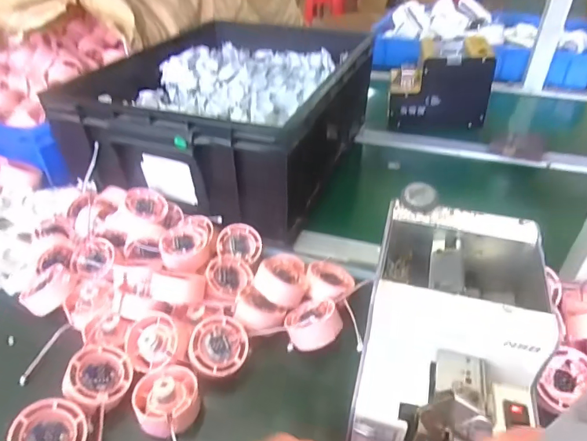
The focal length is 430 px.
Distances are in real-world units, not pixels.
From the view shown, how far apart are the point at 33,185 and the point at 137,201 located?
153mm

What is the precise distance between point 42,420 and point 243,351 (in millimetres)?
171

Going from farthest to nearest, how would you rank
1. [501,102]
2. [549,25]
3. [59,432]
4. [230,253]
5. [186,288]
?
[501,102] → [549,25] → [230,253] → [186,288] → [59,432]

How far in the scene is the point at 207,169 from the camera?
52.2cm

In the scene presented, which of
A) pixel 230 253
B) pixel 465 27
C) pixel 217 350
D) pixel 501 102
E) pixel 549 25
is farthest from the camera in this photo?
pixel 465 27

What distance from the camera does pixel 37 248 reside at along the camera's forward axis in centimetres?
51.0

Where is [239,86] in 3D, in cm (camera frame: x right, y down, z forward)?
(-8.6, -21.1, 68.4)

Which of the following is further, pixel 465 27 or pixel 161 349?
pixel 465 27

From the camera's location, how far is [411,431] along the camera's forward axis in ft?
0.97

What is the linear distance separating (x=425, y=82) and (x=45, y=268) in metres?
0.69

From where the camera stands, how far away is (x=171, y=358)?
1.348 feet

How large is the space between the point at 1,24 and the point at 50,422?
82.1 centimetres

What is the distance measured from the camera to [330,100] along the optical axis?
59.1 centimetres

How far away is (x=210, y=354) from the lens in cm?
40.5

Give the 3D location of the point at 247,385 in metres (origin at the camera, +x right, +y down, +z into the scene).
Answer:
(-0.048, 0.171, 0.451)

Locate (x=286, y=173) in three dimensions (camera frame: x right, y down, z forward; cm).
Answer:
(-0.8, -5.3, 48.3)

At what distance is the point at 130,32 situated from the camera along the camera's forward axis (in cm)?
71.1

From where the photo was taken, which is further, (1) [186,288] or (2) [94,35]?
(2) [94,35]

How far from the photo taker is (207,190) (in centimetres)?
54.7

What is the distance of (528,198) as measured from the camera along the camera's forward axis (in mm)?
1107

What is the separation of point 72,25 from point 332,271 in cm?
93.0

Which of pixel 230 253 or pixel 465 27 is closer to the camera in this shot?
pixel 230 253

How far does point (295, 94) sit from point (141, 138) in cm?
28.0
